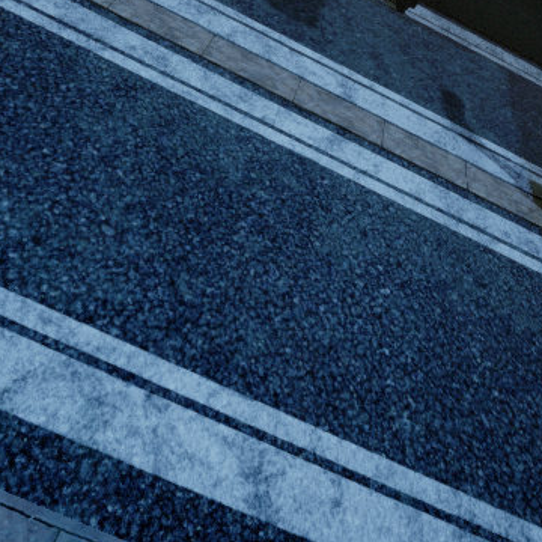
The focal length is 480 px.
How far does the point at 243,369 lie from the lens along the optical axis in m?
3.79

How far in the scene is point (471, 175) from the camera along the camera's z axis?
6483 millimetres

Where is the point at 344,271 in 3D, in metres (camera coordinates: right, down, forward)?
(0.68, -0.02, 4.71)

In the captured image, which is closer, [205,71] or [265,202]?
[265,202]

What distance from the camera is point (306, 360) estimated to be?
406cm

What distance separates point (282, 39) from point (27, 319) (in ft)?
16.8

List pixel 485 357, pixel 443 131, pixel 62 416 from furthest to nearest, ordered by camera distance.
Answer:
pixel 443 131 → pixel 485 357 → pixel 62 416

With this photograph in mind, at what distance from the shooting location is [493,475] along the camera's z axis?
4.28 metres

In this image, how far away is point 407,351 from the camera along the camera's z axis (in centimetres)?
455

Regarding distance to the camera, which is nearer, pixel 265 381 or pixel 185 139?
pixel 265 381

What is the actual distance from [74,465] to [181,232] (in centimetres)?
194

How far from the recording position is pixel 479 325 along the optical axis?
16.7 feet

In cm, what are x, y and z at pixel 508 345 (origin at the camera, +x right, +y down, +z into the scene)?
(233, 69, 512)

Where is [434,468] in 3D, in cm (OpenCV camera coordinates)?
(124, 149, 407)

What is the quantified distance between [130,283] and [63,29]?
315cm

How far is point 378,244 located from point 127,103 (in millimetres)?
2976

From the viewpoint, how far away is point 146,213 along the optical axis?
13.5 ft

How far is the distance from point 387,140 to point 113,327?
14.0 feet

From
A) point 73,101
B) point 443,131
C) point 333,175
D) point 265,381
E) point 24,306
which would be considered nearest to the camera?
point 24,306

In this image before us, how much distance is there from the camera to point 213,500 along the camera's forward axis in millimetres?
3272

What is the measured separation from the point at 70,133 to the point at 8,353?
208 cm

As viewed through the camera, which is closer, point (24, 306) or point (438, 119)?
point (24, 306)

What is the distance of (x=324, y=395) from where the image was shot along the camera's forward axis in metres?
3.98
